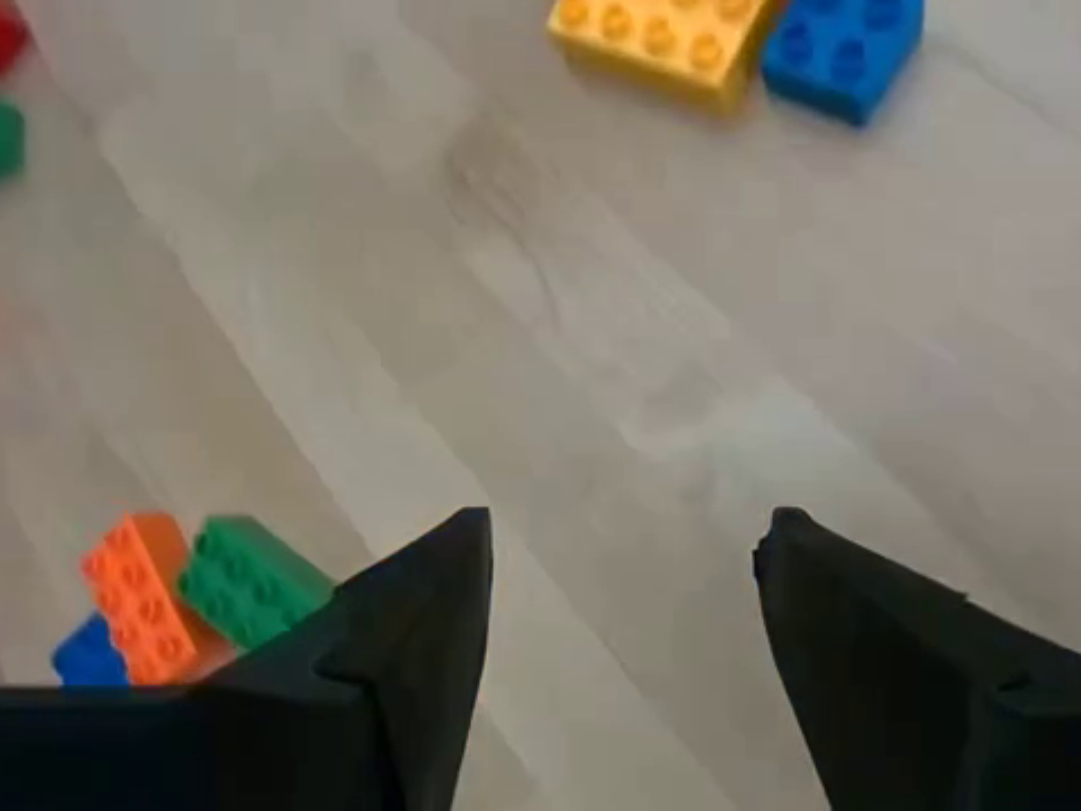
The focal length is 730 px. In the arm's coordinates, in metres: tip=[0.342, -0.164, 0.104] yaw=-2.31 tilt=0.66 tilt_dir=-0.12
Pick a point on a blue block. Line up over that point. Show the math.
Blue block: at (843, 41)
Going straight down, the gripper lands at: (757, 536)
Offset right in the image: about 0.032 m
Offset up in the image: about 0.131 m
Image right, in the arm's axes = (cos(yaw), sin(yaw)) = (cos(-2.31), sin(-2.31)) = (-0.674, -0.739)
Image up, in the arm's axes = (-sin(yaw), cos(yaw)) = (0.739, -0.674)
Move = offset right * image right + offset up * image up = 0.032 * (-0.674, -0.739) + 0.131 * (0.739, -0.674) = (0.075, -0.112) m
Goal = tip + move = (0.342, -0.164) + (0.075, -0.112) = (0.417, -0.276) m
Distance to move = sqrt(0.075^2 + (-0.112)^2) = 0.135 m
Already lined up (within 0.02 m)? 0.135 >= 0.02, so no
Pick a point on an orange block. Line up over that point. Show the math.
Orange block: at (167, 643)
Going straight down, the gripper lands at: (757, 536)
Offset right in the image: about -0.206 m
Offset up in the image: about -0.040 m
Image right, in the arm's axes = (cos(yaw), sin(yaw)) = (cos(-2.31), sin(-2.31)) = (-0.674, -0.739)
Image up, in the arm's axes = (-sin(yaw), cos(yaw)) = (0.739, -0.674)
Move = offset right * image right + offset up * image up = -0.206 * (-0.674, -0.739) + (-0.040) * (0.739, -0.674) = (0.109, 0.179) m
Goal = tip + move = (0.342, -0.164) + (0.109, 0.179) = (0.451, 0.015) m
Distance to move = sqrt(0.109^2 + 0.179^2) = 0.210 m
Already lined up (within 0.02 m)? 0.210 >= 0.02, so no
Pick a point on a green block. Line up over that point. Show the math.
Green block: at (253, 586)
Going straight down, the gripper lands at: (757, 536)
Offset right in the image: about -0.166 m
Offset up in the image: about -0.019 m
Image right, in the arm's axes = (cos(yaw), sin(yaw)) = (cos(-2.31), sin(-2.31)) = (-0.674, -0.739)
Image up, in the arm's axes = (-sin(yaw), cos(yaw)) = (0.739, -0.674)
Move = offset right * image right + offset up * image up = -0.166 * (-0.674, -0.739) + (-0.019) * (0.739, -0.674) = (0.098, 0.135) m
Goal = tip + move = (0.342, -0.164) + (0.098, 0.135) = (0.440, -0.029) m
Distance to move = sqrt(0.098^2 + 0.135^2) = 0.167 m
Already lined up (within 0.02 m)? 0.167 >= 0.02, so no
